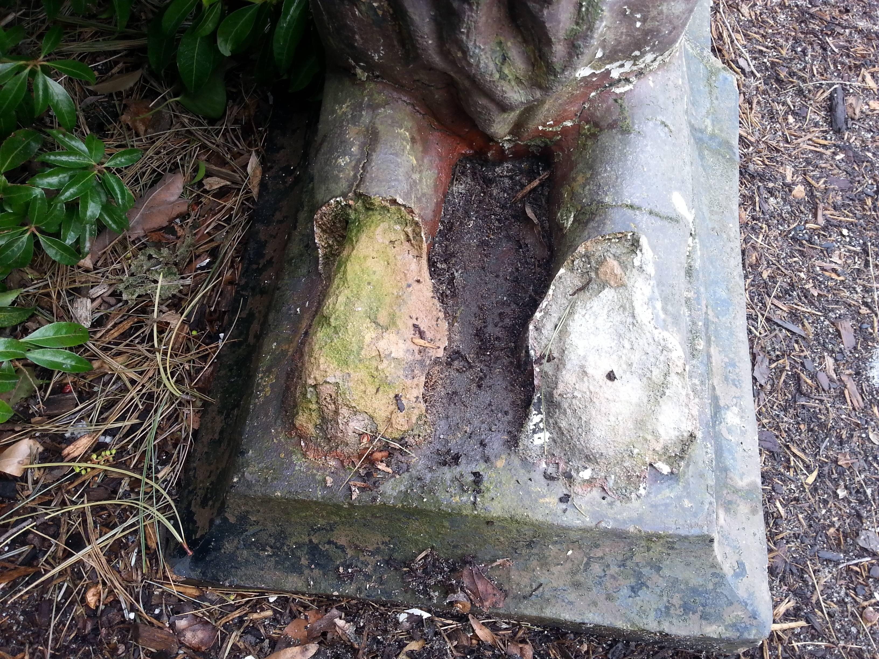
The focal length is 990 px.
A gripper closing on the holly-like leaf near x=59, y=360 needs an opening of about 0.018 metres.
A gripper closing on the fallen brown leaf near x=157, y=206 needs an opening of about 0.038 metres.
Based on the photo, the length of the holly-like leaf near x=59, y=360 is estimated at 0.057 metres.
